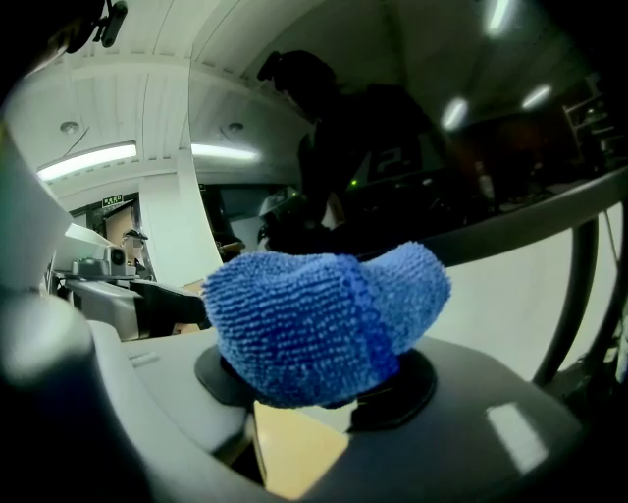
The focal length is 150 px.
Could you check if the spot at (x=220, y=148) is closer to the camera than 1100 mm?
No
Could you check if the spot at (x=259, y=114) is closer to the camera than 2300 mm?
Yes
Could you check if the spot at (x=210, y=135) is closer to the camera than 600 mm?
No
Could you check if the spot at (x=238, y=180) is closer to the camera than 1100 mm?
No
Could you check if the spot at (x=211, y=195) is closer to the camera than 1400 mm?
No
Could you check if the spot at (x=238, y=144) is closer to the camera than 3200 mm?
Yes
